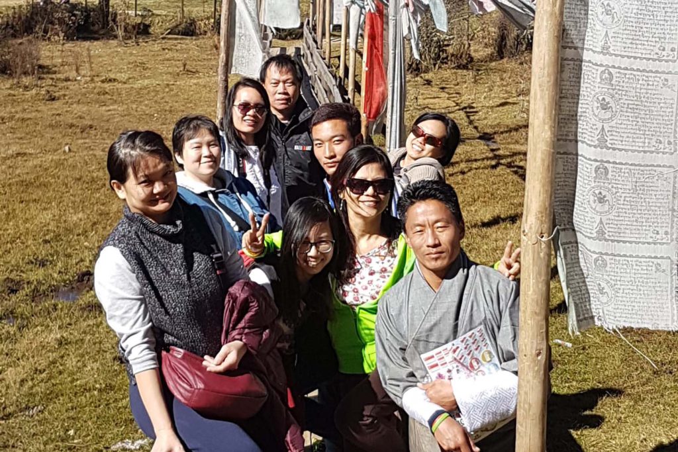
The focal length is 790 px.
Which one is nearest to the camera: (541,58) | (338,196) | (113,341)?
(541,58)

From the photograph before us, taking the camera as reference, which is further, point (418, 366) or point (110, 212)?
point (110, 212)

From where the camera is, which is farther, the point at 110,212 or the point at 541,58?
the point at 110,212

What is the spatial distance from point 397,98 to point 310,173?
2.94m

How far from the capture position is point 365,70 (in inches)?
275

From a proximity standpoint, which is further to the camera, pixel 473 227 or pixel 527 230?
pixel 473 227

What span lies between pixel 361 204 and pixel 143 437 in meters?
1.87

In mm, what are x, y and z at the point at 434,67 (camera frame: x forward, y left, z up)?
(15531, -1873, 3120)

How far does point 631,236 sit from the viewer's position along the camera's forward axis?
2352 millimetres

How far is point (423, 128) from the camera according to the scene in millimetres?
3674

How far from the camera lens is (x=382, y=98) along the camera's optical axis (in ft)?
23.0

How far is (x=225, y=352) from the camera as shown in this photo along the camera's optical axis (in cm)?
247

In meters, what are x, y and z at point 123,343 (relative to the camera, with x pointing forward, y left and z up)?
(2.40, 0.66, -0.36)

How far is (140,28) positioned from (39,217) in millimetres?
13398

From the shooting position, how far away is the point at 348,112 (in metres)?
3.41

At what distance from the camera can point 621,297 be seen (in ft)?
7.82

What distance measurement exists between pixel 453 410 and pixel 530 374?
11.2 inches

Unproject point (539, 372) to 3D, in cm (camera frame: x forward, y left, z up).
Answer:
(232, -59, -43)

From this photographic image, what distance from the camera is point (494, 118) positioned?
11.9 meters

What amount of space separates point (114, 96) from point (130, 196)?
12.1 metres

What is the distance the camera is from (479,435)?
2.48 meters

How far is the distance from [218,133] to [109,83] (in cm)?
1244

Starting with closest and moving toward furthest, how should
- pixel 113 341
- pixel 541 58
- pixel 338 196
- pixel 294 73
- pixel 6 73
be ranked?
pixel 541 58, pixel 338 196, pixel 294 73, pixel 113 341, pixel 6 73
